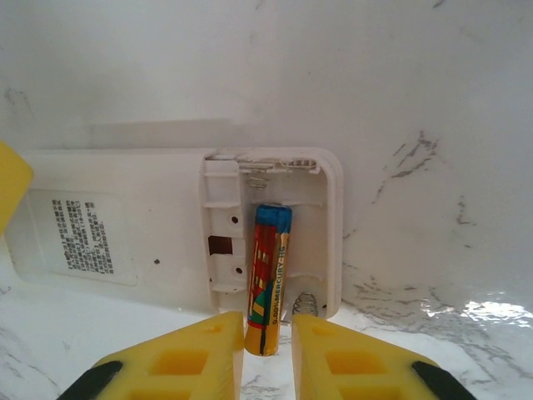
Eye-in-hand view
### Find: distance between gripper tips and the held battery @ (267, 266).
~1.8 cm

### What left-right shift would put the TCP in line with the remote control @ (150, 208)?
3.5 cm left

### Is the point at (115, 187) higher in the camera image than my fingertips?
Yes

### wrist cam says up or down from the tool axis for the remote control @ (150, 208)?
Up

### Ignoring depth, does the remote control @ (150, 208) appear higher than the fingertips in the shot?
Yes

